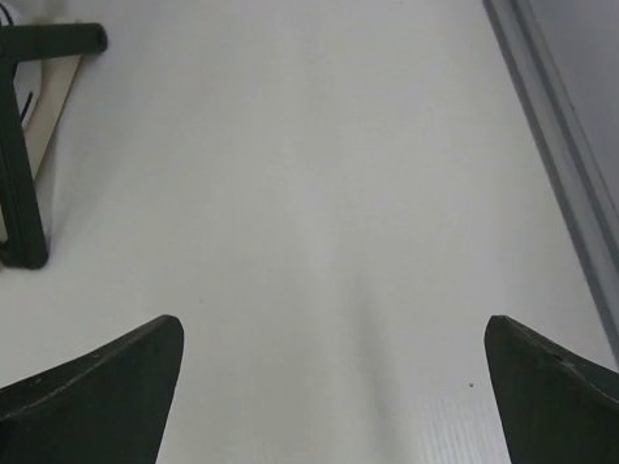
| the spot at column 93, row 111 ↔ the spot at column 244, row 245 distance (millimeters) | 201 |
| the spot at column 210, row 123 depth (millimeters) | 454 |
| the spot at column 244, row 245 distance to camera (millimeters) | 401 |
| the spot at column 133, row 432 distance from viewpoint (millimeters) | 114 |
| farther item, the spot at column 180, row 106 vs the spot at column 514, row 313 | spot at column 180, row 106 |
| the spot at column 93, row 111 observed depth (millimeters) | 476 |
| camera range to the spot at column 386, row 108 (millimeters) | 437 |
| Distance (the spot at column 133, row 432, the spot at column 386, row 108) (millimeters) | 371 |
